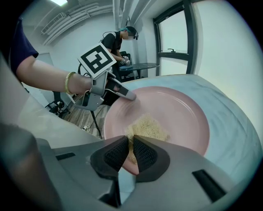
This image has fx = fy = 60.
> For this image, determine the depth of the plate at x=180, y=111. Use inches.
About 5.9 in.
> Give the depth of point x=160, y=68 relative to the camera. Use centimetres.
About 138.0 cm.
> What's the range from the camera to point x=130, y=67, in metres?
About 0.932 m.
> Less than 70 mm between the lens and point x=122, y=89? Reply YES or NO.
NO.
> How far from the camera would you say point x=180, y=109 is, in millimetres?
About 155 mm.
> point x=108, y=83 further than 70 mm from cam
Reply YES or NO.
YES.
